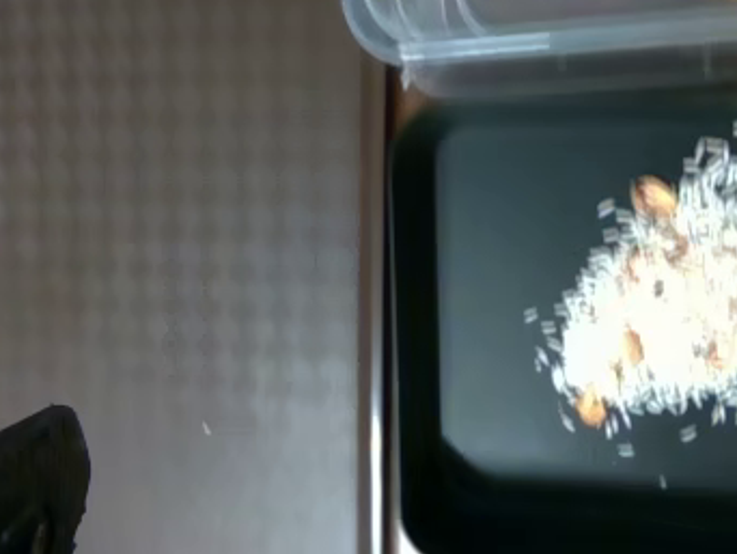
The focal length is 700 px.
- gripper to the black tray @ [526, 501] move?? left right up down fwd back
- 0.045 metres right, 0.171 metres down, 0.156 metres forward
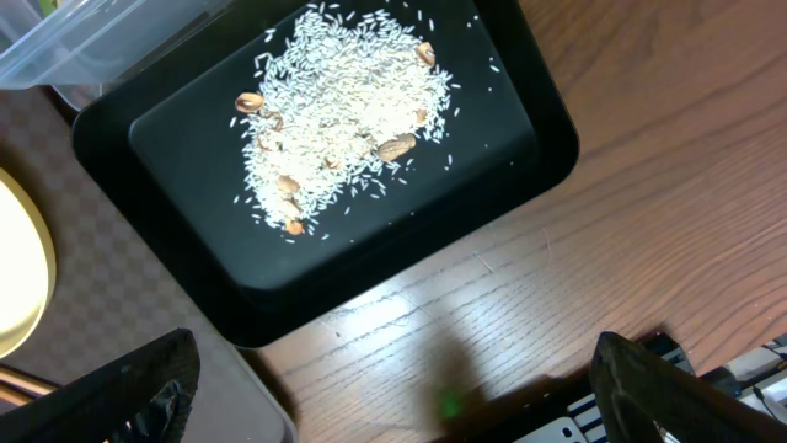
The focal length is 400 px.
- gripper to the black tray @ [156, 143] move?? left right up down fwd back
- 0.164 metres left, 0.005 metres up, 0.201 metres forward
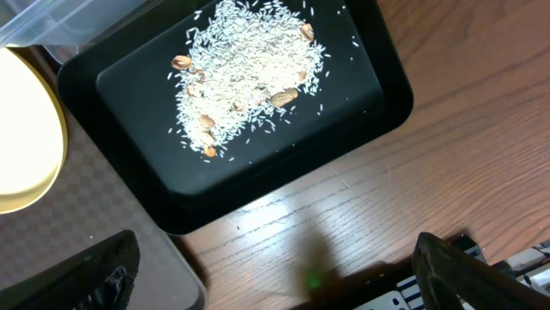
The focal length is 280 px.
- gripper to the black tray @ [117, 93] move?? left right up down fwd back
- 0.156 metres left, 0.011 metres up, 0.204 metres forward
